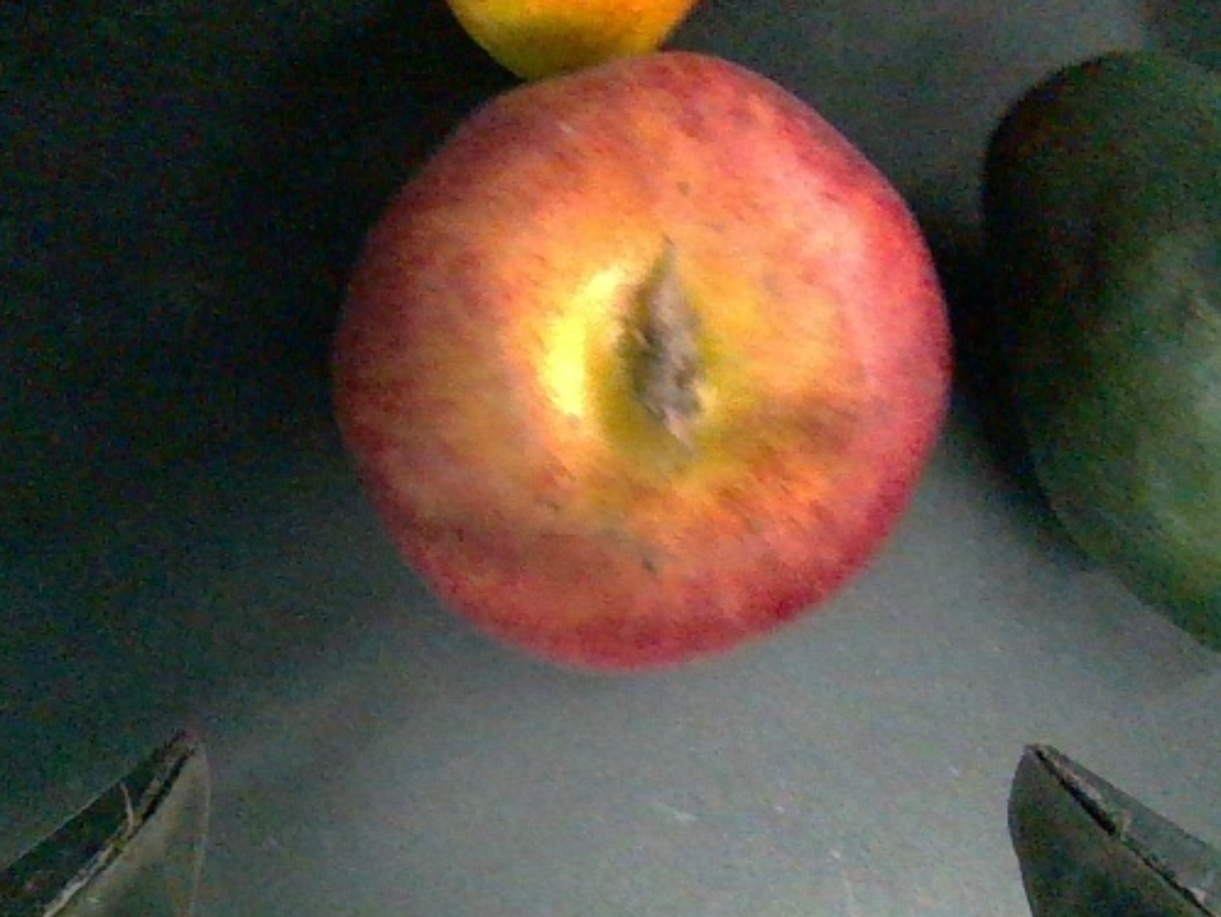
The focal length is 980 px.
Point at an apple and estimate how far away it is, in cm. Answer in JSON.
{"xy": [643, 342], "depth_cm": 9.6}
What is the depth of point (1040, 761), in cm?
9.6
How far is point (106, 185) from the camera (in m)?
0.163
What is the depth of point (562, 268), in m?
0.095
